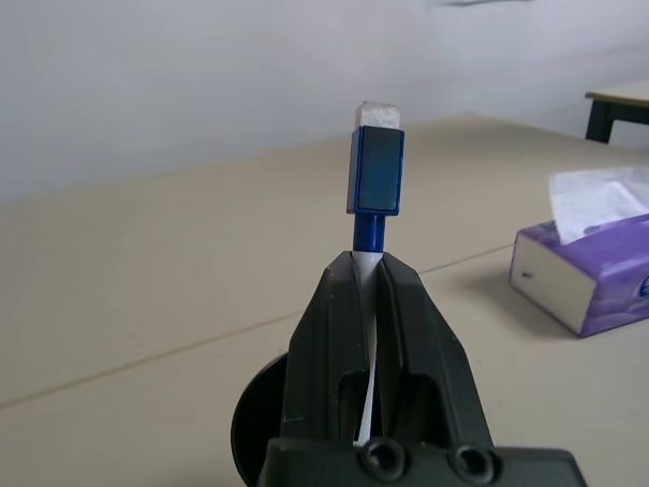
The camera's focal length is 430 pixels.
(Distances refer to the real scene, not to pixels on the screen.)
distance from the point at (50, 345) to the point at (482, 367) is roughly 38.4 centimeters
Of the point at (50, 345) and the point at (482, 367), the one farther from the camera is the point at (50, 345).
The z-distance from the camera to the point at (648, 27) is 155.3 centimeters.
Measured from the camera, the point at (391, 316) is 10.1 centimeters away.
